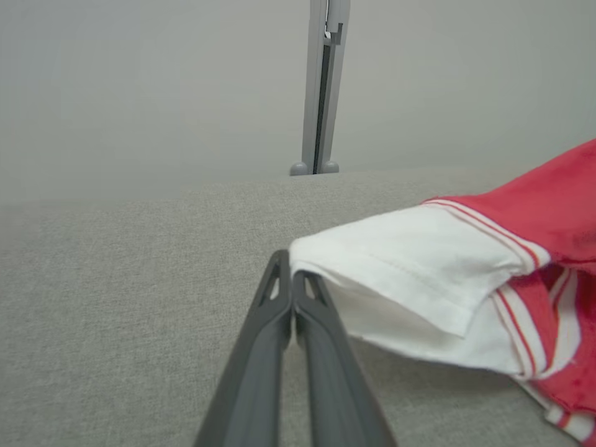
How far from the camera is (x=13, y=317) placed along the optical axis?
17.4 cm

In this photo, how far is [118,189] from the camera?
0.632 metres

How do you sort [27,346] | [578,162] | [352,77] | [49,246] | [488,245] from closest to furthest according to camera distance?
[488,245]
[27,346]
[578,162]
[49,246]
[352,77]

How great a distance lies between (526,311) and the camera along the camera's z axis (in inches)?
5.47

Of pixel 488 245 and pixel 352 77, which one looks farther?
pixel 352 77

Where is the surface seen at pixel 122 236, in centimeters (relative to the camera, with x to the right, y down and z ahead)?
(-14.3, 1.1, 24.7)

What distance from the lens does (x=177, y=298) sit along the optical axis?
189 mm

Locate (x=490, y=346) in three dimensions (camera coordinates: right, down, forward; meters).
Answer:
(0.085, 0.054, 0.130)

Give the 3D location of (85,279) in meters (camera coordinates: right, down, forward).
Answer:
(-0.144, 0.038, 0.203)

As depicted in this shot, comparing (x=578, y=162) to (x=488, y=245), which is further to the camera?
(x=578, y=162)

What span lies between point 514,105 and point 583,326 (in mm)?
764

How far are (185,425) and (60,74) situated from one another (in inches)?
24.04

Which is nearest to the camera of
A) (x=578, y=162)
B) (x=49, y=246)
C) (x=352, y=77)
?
(x=578, y=162)

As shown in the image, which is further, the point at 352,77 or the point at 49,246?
the point at 352,77

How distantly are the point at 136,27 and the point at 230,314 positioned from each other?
53.5 centimetres

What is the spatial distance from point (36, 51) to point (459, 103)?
2.685 ft

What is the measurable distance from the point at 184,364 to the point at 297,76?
0.573 meters

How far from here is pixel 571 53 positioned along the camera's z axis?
2.253 ft

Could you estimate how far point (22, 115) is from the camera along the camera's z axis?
0.521 m

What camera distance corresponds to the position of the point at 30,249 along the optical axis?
9.15 inches

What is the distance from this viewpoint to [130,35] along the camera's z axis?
499 mm

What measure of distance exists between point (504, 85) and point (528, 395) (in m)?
0.778

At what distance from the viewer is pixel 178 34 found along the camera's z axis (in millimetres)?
516
